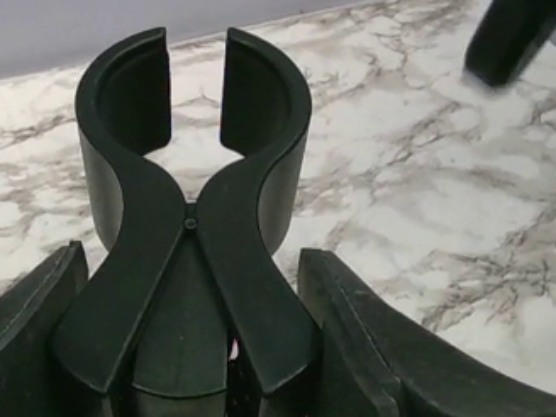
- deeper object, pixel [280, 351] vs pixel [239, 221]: Pixel [239, 221].
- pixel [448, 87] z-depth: 69.5 centimeters.
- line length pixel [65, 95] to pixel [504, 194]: 41.7 centimeters.
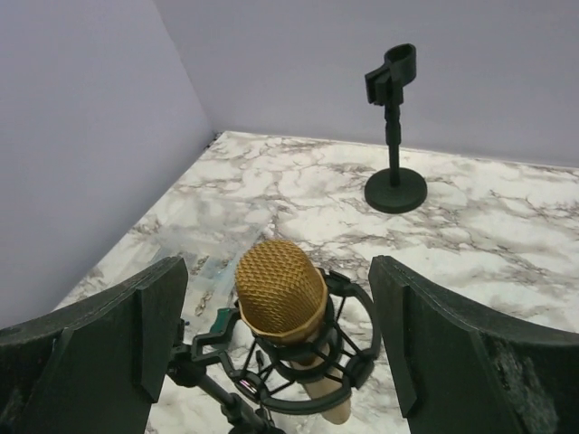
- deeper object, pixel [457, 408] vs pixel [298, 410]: Pixel [298, 410].
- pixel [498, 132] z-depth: 61.7 centimeters.
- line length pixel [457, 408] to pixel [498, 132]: 66.1 centimeters.
